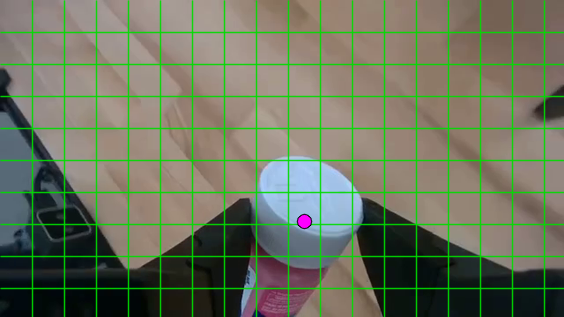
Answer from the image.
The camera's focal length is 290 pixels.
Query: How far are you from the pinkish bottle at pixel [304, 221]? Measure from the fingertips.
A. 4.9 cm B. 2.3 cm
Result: B
